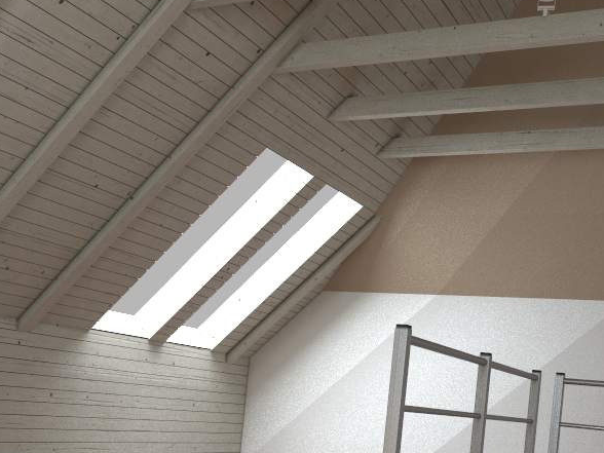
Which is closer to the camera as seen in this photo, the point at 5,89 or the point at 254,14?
the point at 5,89

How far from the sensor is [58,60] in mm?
2977

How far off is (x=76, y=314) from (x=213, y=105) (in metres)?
1.22

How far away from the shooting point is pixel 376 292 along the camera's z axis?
5429mm

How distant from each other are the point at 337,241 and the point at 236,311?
0.71 m

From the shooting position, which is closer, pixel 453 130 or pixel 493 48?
pixel 493 48

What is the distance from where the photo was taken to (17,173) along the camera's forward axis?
3.21m

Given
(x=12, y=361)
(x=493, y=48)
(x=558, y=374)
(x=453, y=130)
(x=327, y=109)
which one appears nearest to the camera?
(x=493, y=48)

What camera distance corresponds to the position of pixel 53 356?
4.06 meters

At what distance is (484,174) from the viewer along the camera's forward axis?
15.9 feet

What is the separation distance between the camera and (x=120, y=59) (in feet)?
10.1

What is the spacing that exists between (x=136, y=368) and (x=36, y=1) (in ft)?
7.61

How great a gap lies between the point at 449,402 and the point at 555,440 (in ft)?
5.30

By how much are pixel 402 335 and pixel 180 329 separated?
3.14 metres

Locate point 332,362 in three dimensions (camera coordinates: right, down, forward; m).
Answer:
(0.19, 0.82, 5.46)

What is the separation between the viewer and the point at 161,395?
483 centimetres

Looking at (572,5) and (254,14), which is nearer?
(254,14)

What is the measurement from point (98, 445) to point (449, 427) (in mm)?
1988

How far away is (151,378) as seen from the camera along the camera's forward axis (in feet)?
15.6

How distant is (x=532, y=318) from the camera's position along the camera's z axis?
16.4 ft

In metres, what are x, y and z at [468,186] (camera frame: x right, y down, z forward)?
(0.87, -0.20, 4.92)

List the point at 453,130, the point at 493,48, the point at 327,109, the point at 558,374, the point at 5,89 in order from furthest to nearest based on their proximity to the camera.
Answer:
the point at 453,130 > the point at 327,109 > the point at 558,374 > the point at 493,48 > the point at 5,89

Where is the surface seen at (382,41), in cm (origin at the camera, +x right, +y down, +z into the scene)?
(29, -65, 345)
